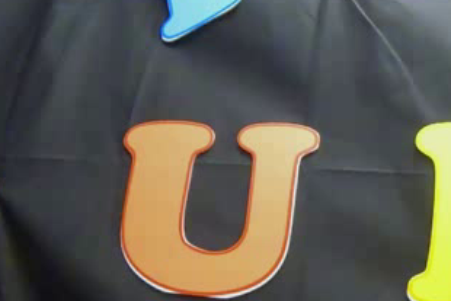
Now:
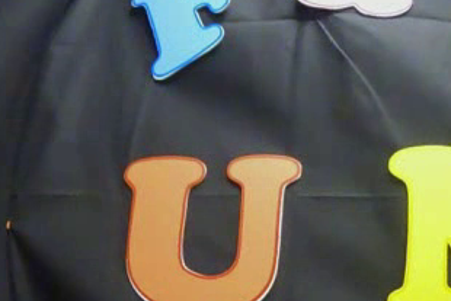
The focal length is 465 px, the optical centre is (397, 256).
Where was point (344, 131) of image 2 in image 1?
[367, 103]
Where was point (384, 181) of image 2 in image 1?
[410, 157]
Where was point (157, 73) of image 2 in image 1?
[167, 34]
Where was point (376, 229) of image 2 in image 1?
[398, 208]
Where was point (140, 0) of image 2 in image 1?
out of view
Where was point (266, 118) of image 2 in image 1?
[284, 86]
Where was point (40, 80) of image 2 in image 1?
[42, 41]
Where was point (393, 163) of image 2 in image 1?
[420, 139]
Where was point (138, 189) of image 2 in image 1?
[139, 155]
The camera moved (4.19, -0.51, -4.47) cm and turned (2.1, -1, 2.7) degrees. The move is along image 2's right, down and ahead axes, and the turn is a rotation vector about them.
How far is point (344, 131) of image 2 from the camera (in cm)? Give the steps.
In image 1: (367, 103)
Lens distortion: too large to triangulate
Depth by eye: about 72.6 cm
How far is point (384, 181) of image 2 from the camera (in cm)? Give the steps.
In image 1: (410, 157)
Lens distortion: too large to triangulate
Depth by eye: about 72.1 cm
